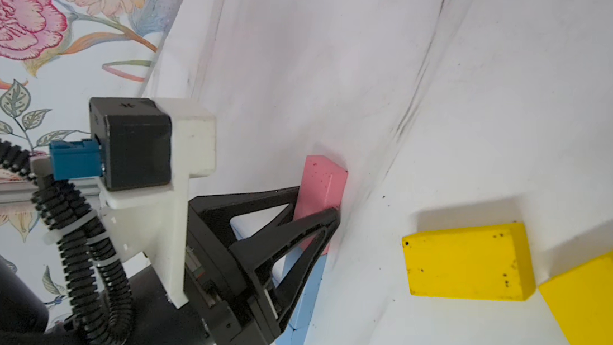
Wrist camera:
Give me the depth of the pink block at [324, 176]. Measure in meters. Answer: From the lens, the pink block at [324, 176] is about 0.247 meters away.
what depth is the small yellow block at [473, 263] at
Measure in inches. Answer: In this image, the depth of the small yellow block at [473, 263] is roughly 6.9 inches.
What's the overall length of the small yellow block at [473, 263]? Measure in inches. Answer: The overall length of the small yellow block at [473, 263] works out to 2.4 inches.
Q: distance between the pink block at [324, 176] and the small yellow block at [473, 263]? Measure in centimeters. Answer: The distance from the pink block at [324, 176] to the small yellow block at [473, 263] is 11.1 centimeters.
